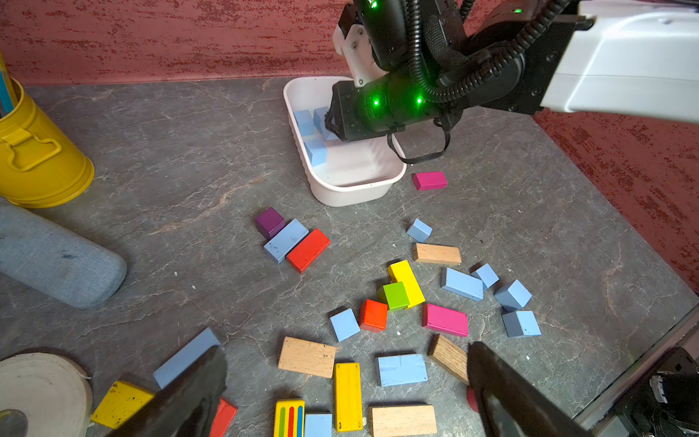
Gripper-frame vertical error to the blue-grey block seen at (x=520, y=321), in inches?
In the gripper frame, the vertical correction needed to align with the blue-grey block seen at (x=520, y=321) is 7.5 inches down.
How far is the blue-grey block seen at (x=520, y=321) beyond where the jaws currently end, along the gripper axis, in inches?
The blue-grey block seen at (x=520, y=321) is 7.2 inches ahead.
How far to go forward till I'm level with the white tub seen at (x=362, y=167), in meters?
0.387 meters or so.
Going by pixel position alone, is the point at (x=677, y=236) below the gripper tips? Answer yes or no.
No.
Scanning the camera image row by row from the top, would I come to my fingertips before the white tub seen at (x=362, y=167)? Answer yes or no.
No.
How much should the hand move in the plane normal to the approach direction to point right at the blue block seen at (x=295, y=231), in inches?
The alignment correction needed for the blue block seen at (x=295, y=231) in the end effector's frame is 2.9 inches left and 3.6 inches down.
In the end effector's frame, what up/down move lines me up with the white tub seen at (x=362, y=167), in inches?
For the arm to point straight at the white tub seen at (x=362, y=167), its up/down shift in the gripper frame is 1.7 inches down.
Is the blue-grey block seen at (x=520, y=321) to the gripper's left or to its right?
It's right for the blue-grey block seen at (x=520, y=321).
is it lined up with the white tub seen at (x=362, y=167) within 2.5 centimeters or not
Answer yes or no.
No.
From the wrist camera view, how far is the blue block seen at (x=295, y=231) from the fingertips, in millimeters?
Distance is 273 millimeters.
